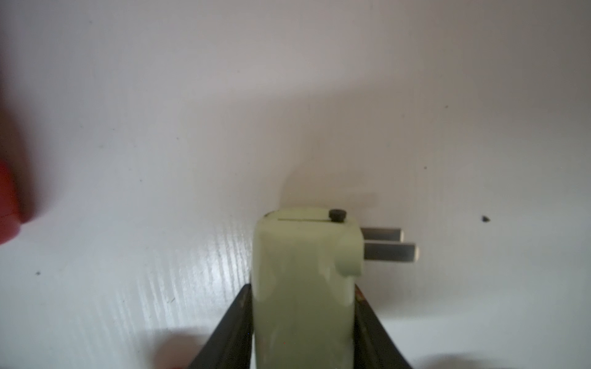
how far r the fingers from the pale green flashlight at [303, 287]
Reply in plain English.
Right now, the pale green flashlight at [303, 287] is 0.029 metres from the gripper tips.
